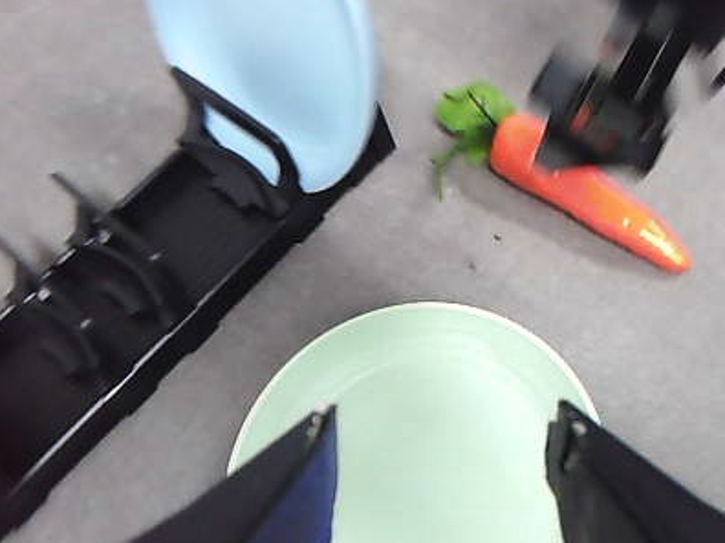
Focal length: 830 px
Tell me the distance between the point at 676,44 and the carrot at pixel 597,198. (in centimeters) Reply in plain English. In the real scene, the point at 676,44 and the carrot at pixel 597,198 are separated by 17.5 centimeters, point to point.
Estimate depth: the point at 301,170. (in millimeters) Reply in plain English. The point at 301,170 sits 513 millimeters from the camera.
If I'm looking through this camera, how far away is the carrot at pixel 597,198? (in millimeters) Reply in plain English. The range from the camera to the carrot at pixel 597,198 is 469 millimeters.
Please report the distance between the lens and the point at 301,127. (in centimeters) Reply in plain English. From the lens, the point at 301,127 is about 51.5 centimeters away.
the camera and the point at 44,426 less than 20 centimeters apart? No
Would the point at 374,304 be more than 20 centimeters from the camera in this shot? Yes
